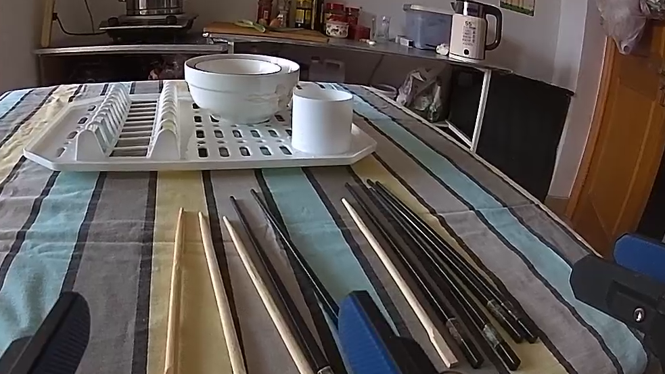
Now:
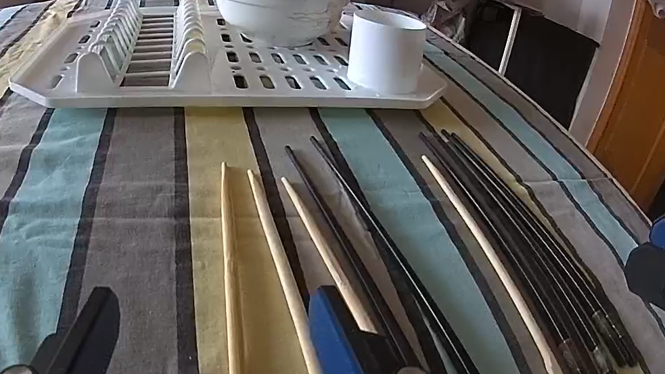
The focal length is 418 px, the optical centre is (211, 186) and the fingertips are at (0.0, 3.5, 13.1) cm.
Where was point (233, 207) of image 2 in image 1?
[184, 236]
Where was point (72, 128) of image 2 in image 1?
[73, 186]
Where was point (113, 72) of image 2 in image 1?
[104, 146]
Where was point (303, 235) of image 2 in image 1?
[233, 253]
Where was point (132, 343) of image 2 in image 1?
[107, 312]
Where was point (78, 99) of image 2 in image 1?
[77, 164]
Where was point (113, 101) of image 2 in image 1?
[103, 166]
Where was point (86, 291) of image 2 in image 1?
[77, 285]
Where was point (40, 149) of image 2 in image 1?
[48, 199]
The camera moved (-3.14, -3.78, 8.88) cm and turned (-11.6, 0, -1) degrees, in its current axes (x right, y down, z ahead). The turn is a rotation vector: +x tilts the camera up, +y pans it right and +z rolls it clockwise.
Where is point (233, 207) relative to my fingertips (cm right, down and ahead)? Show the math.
In image 1: (184, 236)
Lens distortion: small
With the camera's turn undone = (184, 236) rotated by (11.6, 0, 1) degrees = (184, 151)
Disparity in y = 151 - 207 = -56 px
Pixels from centre = 151 - 186 = -35 px
Depth = (focal length × move down - pixels from centre × move ahead) / disparity = (418 × (-3.78) - (-35) × 8.88) / (-56) = (-1580.04 - (-310.8)) / (-56) = -1269.24 / (-56) = 22.7 cm
Right of the camera = (x - centre x) × depth / focal length = (233 - 211) × 22.7 / 418 = 1.2 cm
Down from the camera = (y - centre y) × depth / focal length = (207 - 186) × 22.7 / 418 = 1.1 cm
Offset = (right, down, depth) - fingertips = (1.2, 1.1, 22.7) - (0.0, 3.5, 13.1) = (1.2, -2.4, 9.6) cm
Between the fingers? no
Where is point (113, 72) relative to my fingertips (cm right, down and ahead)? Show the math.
In image 1: (104, 146)
Lens distortion: too large to triangulate
Depth ≈ 33.8 cm
Right of the camera ≈ -8.3 cm
Down from the camera ≈ -9.7 cm
Offset = (right, down, depth) - fingertips = (-8.3, -9.7, 33.8) - (0.0, 3.5, 13.1) = (-8.3, -13.2, 20.7) cm
Between the fingers? no
